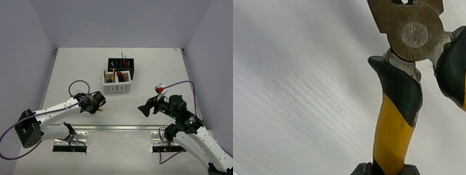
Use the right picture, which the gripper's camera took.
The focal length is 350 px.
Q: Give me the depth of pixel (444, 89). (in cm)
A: 11.9
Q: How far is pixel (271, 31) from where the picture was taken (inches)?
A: 7.9
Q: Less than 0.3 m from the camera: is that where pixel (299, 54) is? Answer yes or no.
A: yes
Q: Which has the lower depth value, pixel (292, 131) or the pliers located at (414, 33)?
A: pliers located at (414, 33)
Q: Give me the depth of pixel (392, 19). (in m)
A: 0.116
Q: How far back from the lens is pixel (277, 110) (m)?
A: 0.217
